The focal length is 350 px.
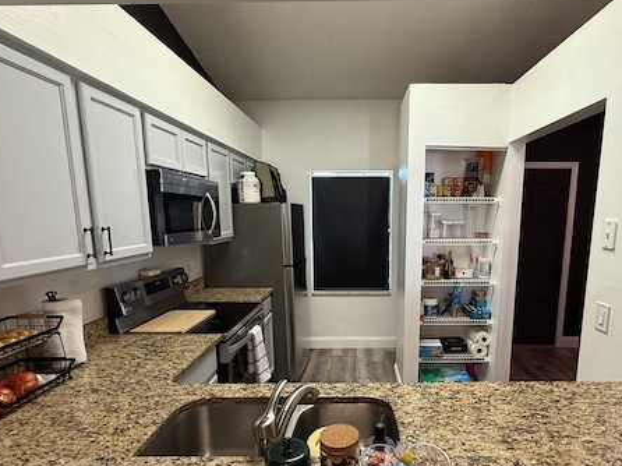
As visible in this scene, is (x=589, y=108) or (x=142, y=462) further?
(x=589, y=108)

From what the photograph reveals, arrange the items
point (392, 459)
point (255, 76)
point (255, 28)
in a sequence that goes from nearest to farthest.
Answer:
point (392, 459) → point (255, 28) → point (255, 76)

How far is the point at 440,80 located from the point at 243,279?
8.63 ft

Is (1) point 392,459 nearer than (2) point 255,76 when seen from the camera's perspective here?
Yes

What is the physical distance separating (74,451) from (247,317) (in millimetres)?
1422

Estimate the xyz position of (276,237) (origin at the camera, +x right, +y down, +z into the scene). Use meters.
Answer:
(-0.27, 0.06, 3.10)

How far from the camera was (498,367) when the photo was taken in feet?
8.24

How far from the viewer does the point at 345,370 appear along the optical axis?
352cm

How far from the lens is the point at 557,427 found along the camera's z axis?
88 cm

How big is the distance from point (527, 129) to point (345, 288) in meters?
2.55

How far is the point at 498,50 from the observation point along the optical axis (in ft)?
9.49

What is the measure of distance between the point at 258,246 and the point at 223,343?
1232mm

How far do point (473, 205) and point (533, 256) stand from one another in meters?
1.73

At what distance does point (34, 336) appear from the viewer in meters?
1.37

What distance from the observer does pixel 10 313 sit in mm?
1574

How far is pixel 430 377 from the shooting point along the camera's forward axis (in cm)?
271

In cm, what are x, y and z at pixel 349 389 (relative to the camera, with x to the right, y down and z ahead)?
(15, 58, 122)

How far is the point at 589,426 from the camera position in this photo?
0.87 meters

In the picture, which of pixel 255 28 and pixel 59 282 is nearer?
pixel 59 282

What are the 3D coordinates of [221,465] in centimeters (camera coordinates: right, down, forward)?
(-21, 55, 81)

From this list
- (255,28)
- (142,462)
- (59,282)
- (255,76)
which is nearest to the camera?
(142,462)

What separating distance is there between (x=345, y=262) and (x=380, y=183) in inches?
39.4

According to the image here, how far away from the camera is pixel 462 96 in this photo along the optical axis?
2497 mm
